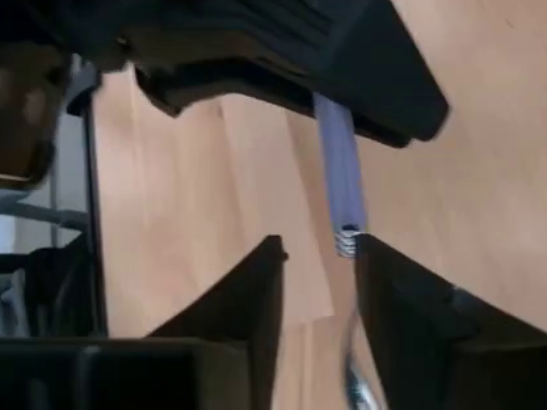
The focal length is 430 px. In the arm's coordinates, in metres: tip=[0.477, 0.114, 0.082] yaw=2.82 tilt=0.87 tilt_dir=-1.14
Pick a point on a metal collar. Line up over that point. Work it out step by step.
Metal collar: pixel (349, 242)
Spot straight below the gripper: (441, 260)
Error right in the picture ≈ 0.006 m (measured in the arm's xy plane; from this camera angle, the point appears left of the landing spot)
Error up in the picture ≈ 0.001 m
Picture right, in the arm's axes = (cos(yaw), sin(yaw)) = (cos(2.82), sin(2.82)) = (-0.949, 0.316)
Picture up, in the arm's axes = (-sin(yaw), cos(yaw)) = (-0.316, -0.949)
Move = error right × picture right + error up × picture up = 0.006 × (-0.949, 0.316) + 0.001 × (-0.316, -0.949) = (-0.006, 0.001) m
Target = tip + move = (0.477, 0.114) + (-0.006, 0.001) = (0.471, 0.115) m
Length of the move = √((-0.006)² + 0.001²) = 0.006 m
Lined up already (within 0.02 m)? 0.006 < 0.02, so yes
